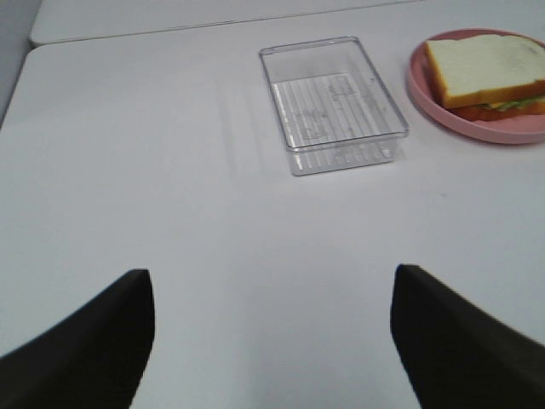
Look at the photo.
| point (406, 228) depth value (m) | 0.422 |
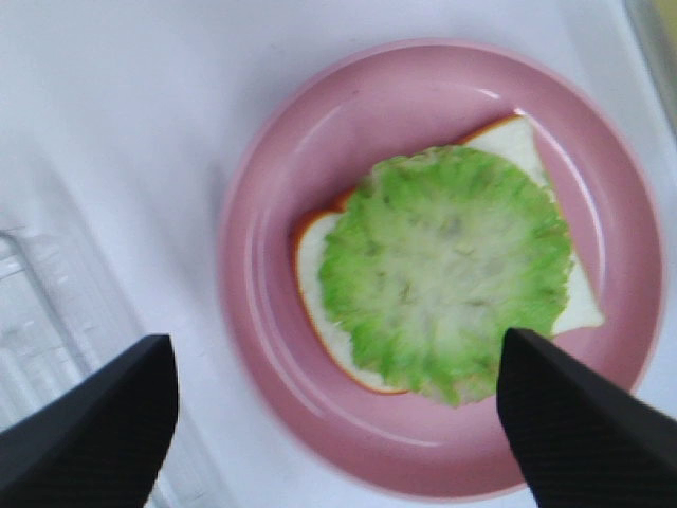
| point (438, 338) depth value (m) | 0.238 |
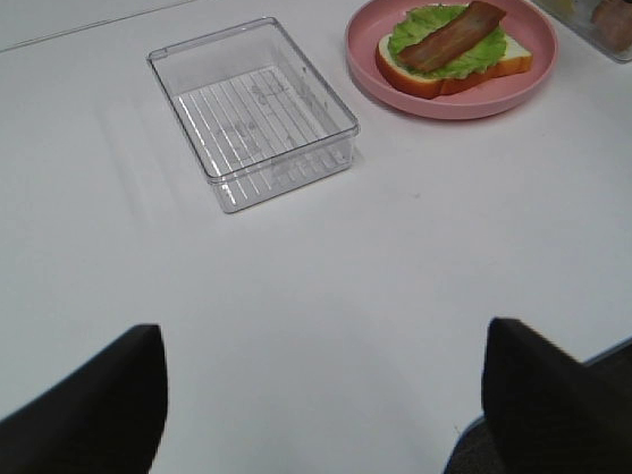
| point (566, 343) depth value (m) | 0.384 |
